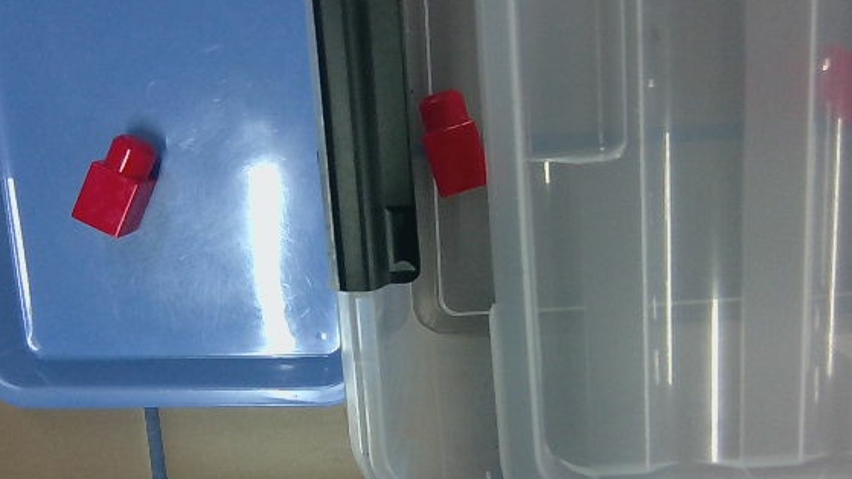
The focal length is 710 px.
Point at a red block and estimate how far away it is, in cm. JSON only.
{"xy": [115, 194], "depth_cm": 41.9}
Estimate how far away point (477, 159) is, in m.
0.396
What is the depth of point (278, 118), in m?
0.434
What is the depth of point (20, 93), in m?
0.439
